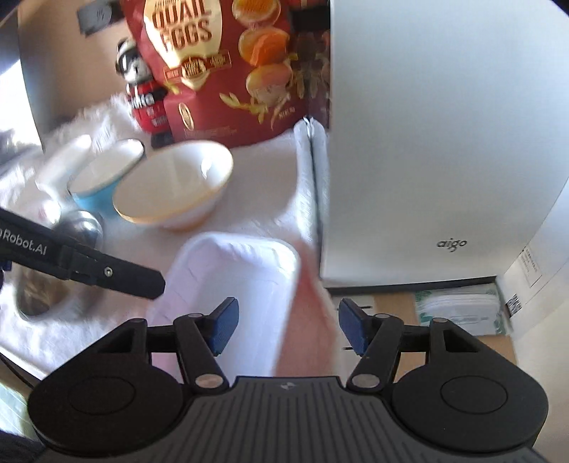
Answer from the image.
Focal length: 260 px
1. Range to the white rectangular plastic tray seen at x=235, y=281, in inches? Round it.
I'd estimate 10 inches.
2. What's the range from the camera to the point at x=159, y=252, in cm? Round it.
Around 30 centimetres.
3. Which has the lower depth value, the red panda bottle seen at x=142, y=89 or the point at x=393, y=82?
I'd say the point at x=393, y=82.
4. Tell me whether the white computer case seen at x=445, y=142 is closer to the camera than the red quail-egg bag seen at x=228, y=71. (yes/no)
Yes.
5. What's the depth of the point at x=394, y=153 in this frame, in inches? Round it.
Around 5 inches.
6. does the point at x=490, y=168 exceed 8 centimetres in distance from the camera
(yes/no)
Yes.
